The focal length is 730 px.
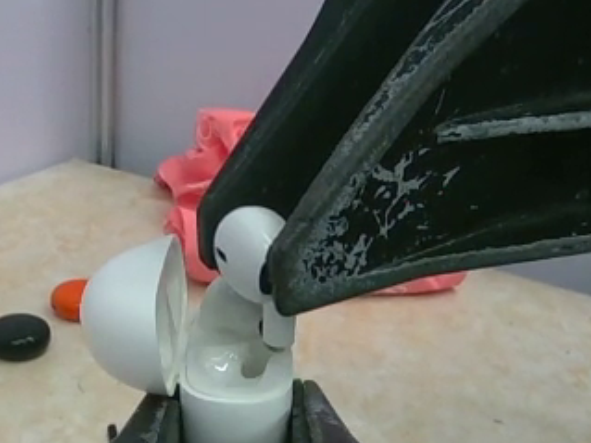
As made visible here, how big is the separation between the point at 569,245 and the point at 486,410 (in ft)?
1.452

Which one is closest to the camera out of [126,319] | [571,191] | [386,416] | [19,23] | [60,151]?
[126,319]

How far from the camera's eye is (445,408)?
540 mm

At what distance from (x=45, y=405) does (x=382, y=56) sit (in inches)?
16.72

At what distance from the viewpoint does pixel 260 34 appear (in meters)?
0.895

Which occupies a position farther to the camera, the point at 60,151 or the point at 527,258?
the point at 60,151

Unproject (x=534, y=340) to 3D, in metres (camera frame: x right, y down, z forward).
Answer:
(0.213, 0.107, 0.658)

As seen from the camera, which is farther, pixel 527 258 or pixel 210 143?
pixel 210 143

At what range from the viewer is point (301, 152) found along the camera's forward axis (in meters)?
0.128

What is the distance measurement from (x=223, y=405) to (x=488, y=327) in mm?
588

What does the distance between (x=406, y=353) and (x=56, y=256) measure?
1.143 ft

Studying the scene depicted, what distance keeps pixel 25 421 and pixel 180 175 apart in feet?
1.281

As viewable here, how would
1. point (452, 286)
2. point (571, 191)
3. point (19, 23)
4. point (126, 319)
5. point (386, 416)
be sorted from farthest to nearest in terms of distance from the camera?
point (19, 23)
point (452, 286)
point (386, 416)
point (571, 191)
point (126, 319)

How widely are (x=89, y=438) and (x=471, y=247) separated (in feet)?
1.272

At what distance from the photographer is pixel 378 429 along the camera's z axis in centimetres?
50.6

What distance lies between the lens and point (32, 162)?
0.913 meters

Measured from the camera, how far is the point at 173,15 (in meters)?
0.933

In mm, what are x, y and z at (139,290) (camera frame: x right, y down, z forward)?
(-27, 12, 122)

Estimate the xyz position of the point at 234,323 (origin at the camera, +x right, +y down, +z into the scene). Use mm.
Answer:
(-11, 18, 129)

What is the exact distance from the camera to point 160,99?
0.978 m

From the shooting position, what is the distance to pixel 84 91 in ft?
3.199

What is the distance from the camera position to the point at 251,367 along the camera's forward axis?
12.4 cm

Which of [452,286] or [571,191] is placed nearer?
[571,191]
